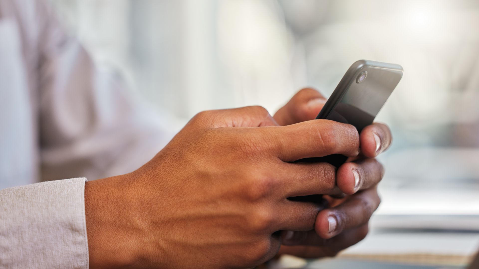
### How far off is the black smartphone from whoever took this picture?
29.7 centimeters.

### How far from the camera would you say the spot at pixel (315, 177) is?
That's 28.2 centimeters.

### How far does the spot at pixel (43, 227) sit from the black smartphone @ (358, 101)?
Roughly 22.0 centimeters.

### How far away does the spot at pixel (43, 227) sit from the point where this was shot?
The depth is 26.8 centimeters.

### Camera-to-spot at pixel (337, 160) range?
I'd say 30.7 centimeters.

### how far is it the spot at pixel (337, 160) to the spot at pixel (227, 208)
It's about 9.0 centimeters.

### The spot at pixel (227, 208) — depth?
26.7 centimeters.

